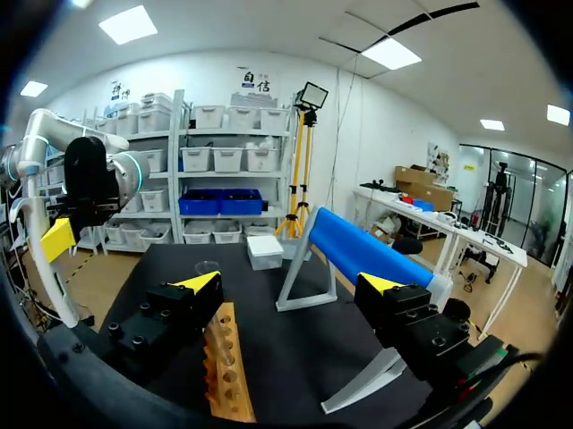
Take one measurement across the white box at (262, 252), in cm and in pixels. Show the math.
Actual span: about 11.0 cm
Endpoints: (248, 254), (282, 251)
Span in pixels = sqrt((282 - 248)^2 + (254 - 251)^2) = 34 px
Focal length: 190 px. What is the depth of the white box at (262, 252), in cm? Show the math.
Distance = focal length * actual span / span in pixels = 190 * 11.0 / 34 = 61.5 cm
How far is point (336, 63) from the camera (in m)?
2.114
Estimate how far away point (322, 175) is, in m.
2.601
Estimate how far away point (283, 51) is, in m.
1.887
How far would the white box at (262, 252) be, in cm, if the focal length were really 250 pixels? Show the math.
Distance = focal length * actual span / span in pixels = 250 * 11.0 / 34 = 80.9 cm
